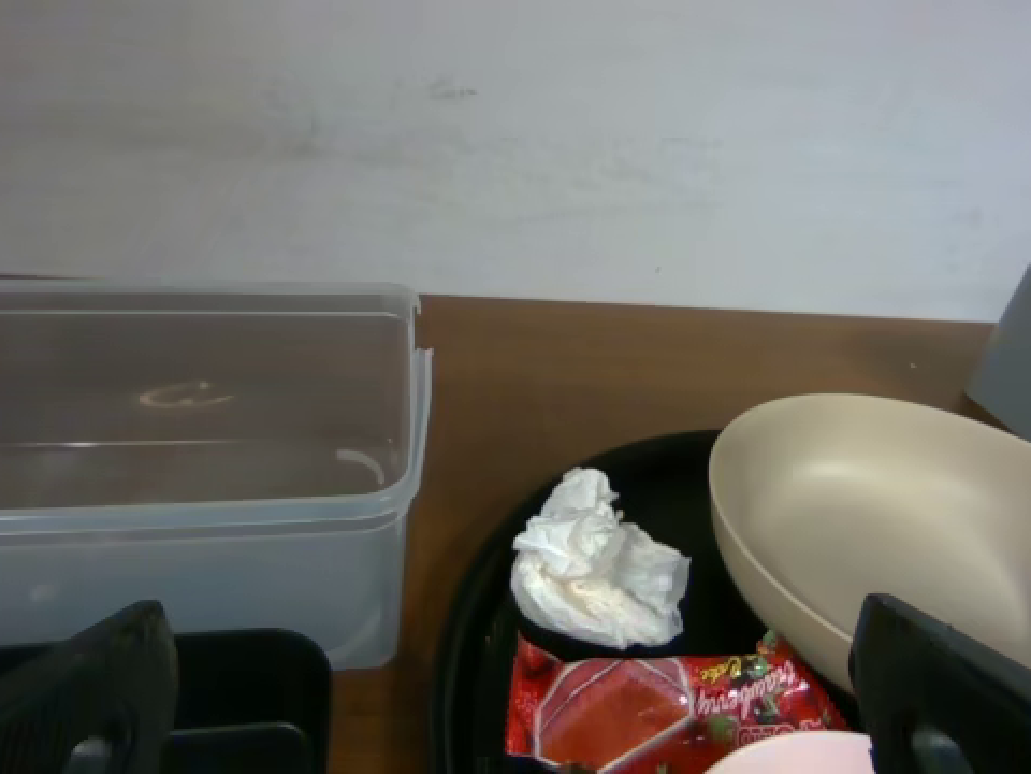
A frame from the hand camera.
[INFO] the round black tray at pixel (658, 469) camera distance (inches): 16
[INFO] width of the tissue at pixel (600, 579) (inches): 3
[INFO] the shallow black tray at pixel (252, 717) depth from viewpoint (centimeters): 26
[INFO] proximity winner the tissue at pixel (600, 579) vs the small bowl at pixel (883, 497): tissue
